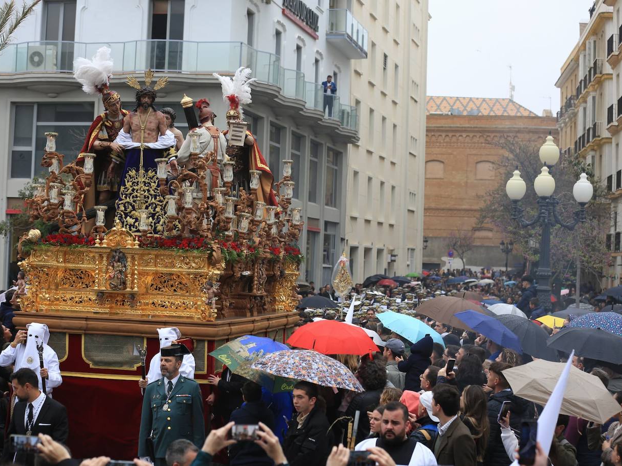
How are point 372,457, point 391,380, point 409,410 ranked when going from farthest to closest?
point 391,380
point 409,410
point 372,457

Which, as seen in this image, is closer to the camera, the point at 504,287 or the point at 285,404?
the point at 285,404

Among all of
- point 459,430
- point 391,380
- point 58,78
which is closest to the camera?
point 459,430

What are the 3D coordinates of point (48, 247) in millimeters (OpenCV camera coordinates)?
(-3005, 166, 10649)

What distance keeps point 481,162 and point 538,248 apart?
113ft

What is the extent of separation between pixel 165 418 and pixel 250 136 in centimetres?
553

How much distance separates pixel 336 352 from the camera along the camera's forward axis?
29.1ft

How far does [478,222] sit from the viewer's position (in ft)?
187

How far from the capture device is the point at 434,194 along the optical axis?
74.6m

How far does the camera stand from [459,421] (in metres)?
6.75

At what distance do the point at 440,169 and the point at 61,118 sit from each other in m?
50.9

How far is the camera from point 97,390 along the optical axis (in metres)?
10.3

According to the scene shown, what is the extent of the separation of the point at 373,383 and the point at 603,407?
2.04 metres

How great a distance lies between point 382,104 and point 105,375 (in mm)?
34836

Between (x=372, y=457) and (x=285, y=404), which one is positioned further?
(x=285, y=404)

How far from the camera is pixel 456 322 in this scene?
44.7 ft

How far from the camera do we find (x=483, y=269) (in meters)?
69.5

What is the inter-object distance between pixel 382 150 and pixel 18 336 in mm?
36047

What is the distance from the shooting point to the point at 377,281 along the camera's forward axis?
109 feet

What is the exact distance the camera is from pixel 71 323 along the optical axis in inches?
409

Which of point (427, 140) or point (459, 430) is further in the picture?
point (427, 140)

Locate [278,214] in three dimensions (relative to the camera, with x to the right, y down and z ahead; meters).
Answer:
(-0.47, -0.26, 13.32)

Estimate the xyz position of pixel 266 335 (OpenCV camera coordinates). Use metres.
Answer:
(-0.59, 1.35, 12.21)
